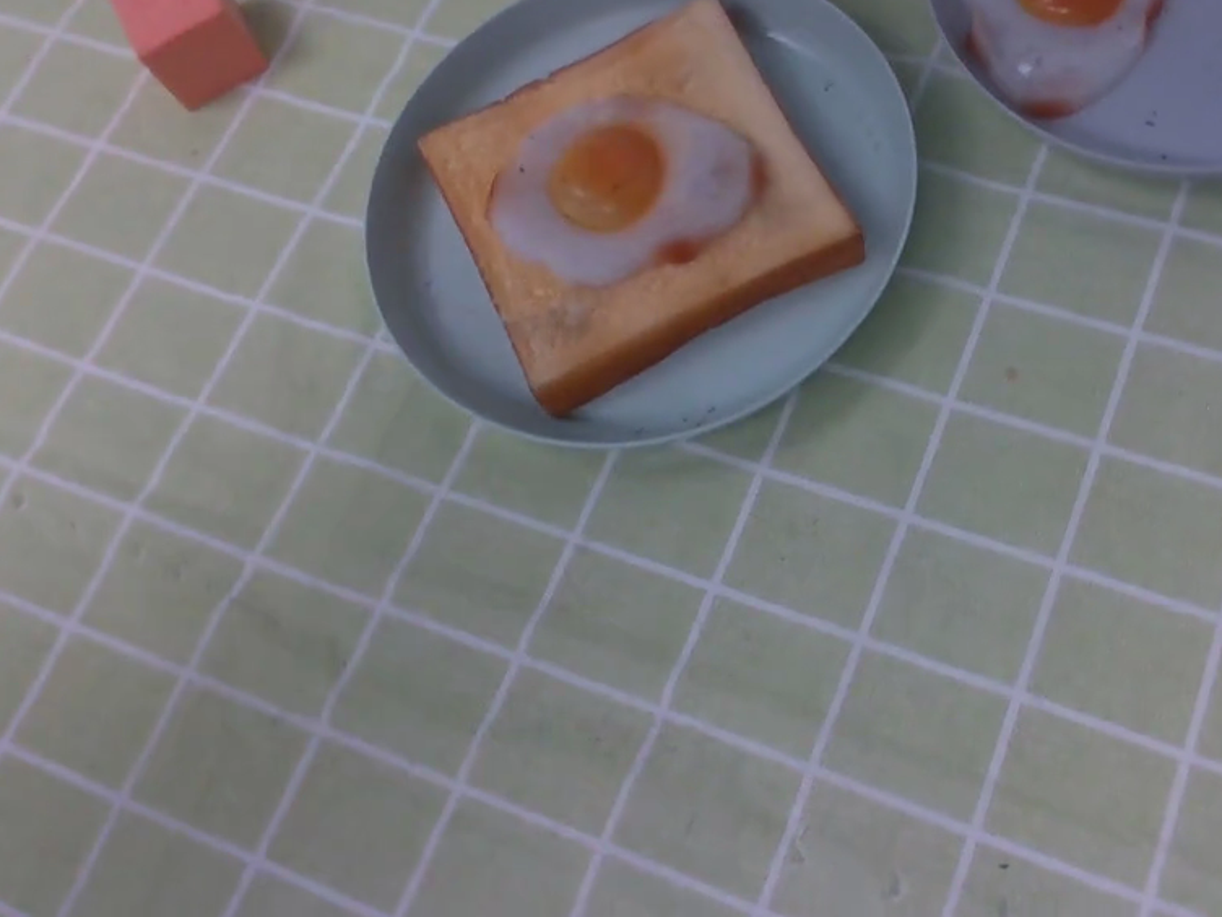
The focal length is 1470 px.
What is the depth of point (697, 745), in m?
0.424
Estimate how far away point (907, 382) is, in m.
0.463
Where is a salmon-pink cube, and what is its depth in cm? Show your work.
Position in the image: (176, 8)
Edge pixels: (140, 58), (236, 3)
Apparent span = sqrt((236 - 140)**2 + (58 - 3)**2) = 111 px
Actual span ~ 3.8 cm
Distance from the camera = focal length * actual span / apparent span = 1470 * 3.8 / 111 = 50.3 cm
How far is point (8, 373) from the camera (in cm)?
51.4
